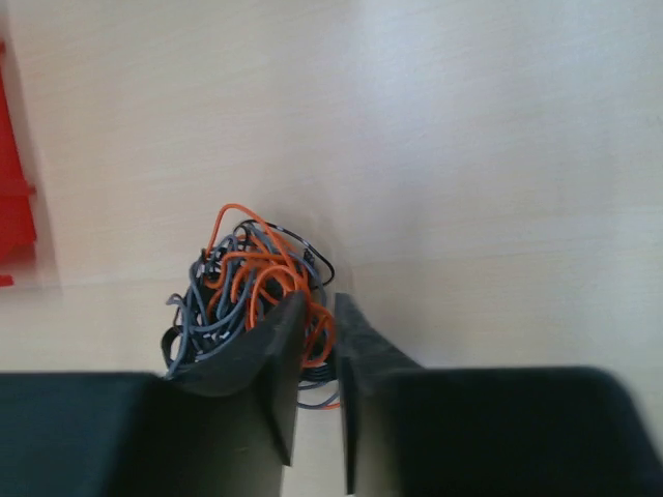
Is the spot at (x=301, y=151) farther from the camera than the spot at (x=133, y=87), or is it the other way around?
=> The spot at (x=133, y=87)
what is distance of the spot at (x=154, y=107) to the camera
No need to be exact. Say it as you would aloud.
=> Twenty-one centimetres
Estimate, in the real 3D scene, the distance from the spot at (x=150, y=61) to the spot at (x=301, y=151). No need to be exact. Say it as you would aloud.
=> Ten centimetres
